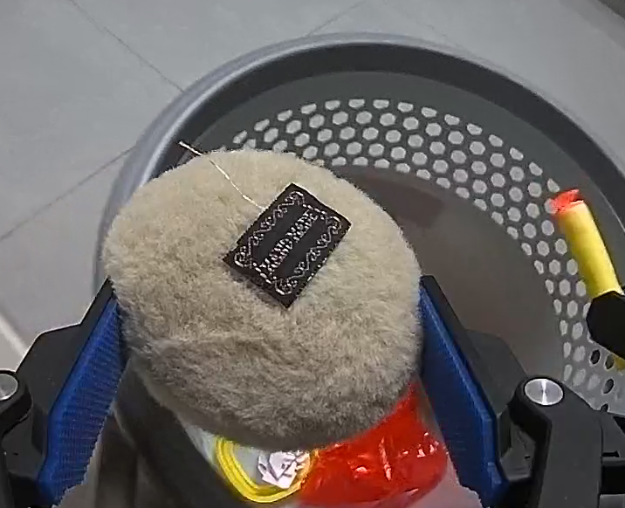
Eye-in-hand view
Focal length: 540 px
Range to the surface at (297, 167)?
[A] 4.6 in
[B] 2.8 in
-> [A]
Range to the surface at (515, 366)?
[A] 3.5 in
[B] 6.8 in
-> [A]
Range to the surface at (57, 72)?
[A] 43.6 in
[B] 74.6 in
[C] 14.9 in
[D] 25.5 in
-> [A]
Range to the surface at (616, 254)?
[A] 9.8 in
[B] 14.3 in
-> [A]
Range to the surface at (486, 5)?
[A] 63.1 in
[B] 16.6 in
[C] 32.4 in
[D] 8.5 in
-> [A]
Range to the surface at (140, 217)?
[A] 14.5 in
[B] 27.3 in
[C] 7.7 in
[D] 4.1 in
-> [D]
